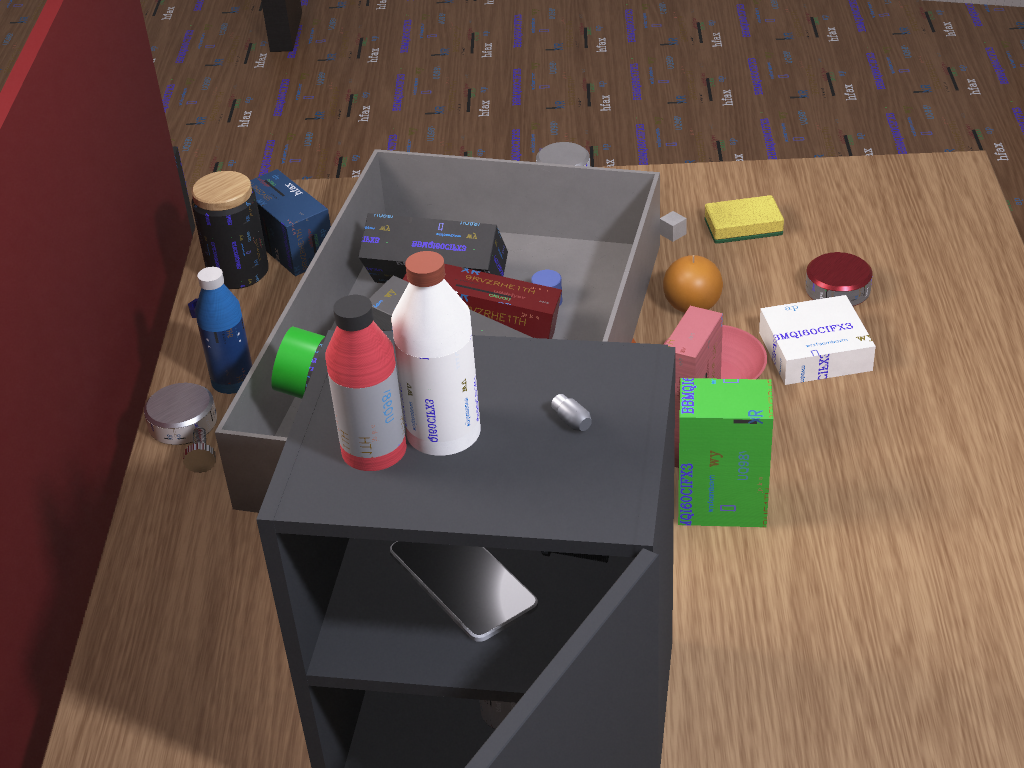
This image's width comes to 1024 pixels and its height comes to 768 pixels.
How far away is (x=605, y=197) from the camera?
2.187 m

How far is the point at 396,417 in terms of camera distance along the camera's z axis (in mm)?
1304

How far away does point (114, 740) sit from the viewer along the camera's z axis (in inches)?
63.75

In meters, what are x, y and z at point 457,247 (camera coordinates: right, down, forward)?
(-0.071, -0.177, 2.090)

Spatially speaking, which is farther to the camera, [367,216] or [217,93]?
[217,93]

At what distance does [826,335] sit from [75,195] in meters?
0.927

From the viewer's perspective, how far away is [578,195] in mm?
2196

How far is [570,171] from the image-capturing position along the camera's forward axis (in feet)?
7.131

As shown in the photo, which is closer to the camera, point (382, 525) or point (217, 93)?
point (382, 525)

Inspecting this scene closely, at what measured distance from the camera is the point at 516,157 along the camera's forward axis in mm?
4000

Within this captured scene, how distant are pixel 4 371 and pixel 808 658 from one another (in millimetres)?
879

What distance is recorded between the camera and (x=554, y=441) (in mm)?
1338

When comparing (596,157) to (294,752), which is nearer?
(294,752)

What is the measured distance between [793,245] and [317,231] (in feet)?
2.143

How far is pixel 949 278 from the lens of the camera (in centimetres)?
213.0

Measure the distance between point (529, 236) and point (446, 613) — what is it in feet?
2.976

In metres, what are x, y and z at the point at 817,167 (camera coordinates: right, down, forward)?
(0.447, -0.317, 2.354)
